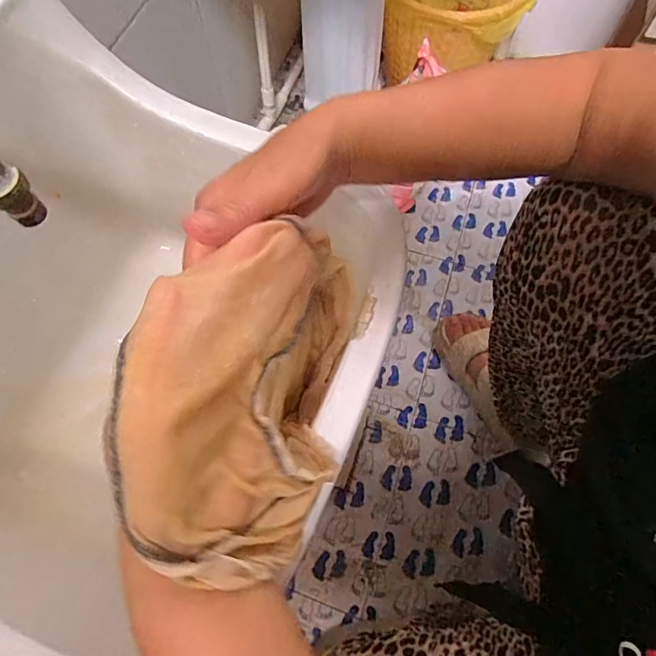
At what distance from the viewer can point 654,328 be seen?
374mm

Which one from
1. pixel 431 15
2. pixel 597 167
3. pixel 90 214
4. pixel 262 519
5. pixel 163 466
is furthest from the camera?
pixel 431 15

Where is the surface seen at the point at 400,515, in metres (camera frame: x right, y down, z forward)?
(0.109, 0.284, 0.719)

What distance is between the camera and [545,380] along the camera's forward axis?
0.46 meters

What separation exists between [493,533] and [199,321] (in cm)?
65.8

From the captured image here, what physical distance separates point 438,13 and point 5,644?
0.93m

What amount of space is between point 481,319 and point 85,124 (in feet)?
2.12

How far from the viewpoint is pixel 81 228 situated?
1.490ft

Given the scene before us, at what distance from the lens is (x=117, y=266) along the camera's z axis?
1.649ft

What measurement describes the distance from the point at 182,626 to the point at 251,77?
0.90m

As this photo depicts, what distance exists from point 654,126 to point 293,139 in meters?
0.22

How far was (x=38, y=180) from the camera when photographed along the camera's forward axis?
1.322 feet

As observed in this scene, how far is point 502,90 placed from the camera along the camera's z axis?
29.5 centimetres

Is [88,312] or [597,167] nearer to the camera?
[597,167]

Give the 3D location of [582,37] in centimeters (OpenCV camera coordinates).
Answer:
(55.1, -63.0, 98.2)

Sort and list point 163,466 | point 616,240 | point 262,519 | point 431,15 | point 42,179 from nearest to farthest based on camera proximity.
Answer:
point 163,466 < point 262,519 < point 616,240 < point 42,179 < point 431,15

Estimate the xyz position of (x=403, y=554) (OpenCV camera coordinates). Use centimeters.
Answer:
(10.9, 33.3, 70.0)

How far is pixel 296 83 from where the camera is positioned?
39.94 inches

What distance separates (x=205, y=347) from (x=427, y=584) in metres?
0.64

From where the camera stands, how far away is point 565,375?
428 mm

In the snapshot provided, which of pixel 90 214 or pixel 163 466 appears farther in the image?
pixel 90 214

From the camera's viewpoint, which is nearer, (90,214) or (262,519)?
(262,519)

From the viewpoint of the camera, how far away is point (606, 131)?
29.8 centimetres
